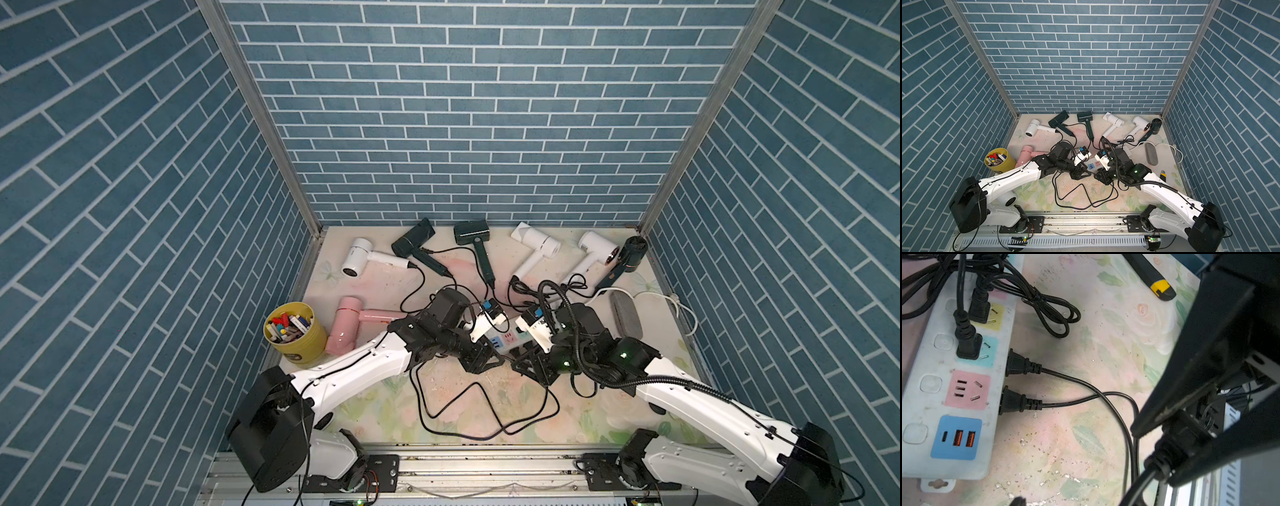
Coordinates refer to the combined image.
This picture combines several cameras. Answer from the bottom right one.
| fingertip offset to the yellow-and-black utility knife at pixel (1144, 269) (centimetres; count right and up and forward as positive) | [12.7, 8.9, 38.2] |
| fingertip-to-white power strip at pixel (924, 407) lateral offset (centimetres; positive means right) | -13.0 |
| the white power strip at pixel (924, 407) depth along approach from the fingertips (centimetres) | 8.5 |
